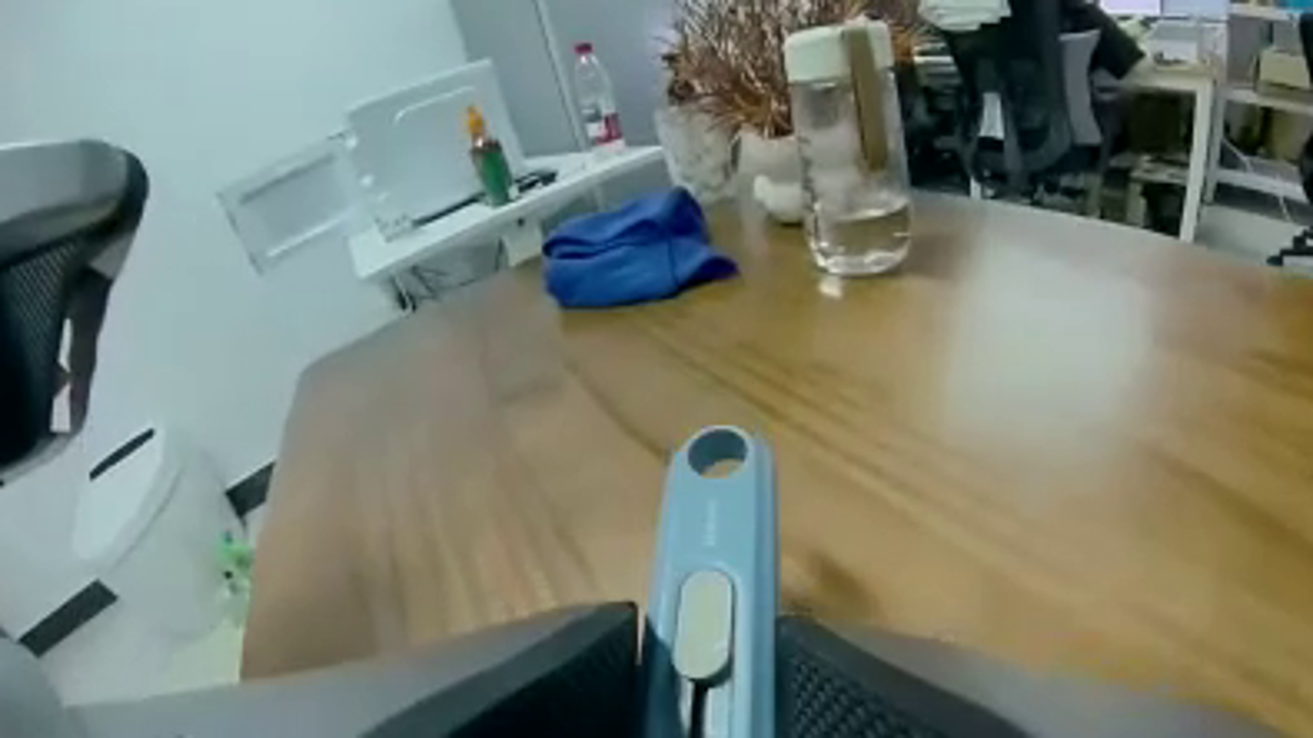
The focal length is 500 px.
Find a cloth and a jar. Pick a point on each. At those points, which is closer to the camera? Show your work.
Cloth: pixel (643, 250), depth ~ 40.0 cm
Jar: pixel (849, 137), depth ~ 28.5 cm
Compare the depths: 28.5 < 40.0
Closer to the camera: jar
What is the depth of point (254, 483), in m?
1.498
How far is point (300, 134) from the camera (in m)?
1.272
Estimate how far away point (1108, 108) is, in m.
1.367
